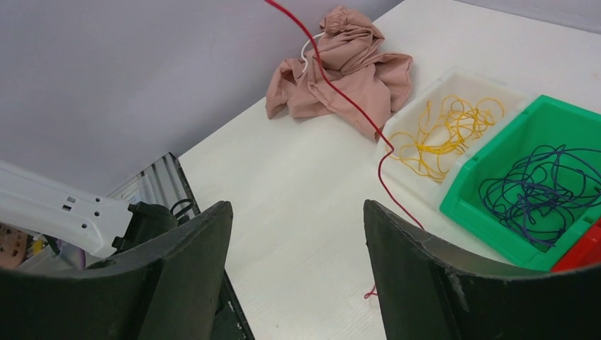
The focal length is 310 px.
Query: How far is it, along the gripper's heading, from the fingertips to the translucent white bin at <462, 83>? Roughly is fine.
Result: Approx. 29 centimetres
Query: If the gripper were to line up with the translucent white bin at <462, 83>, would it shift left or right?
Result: Right
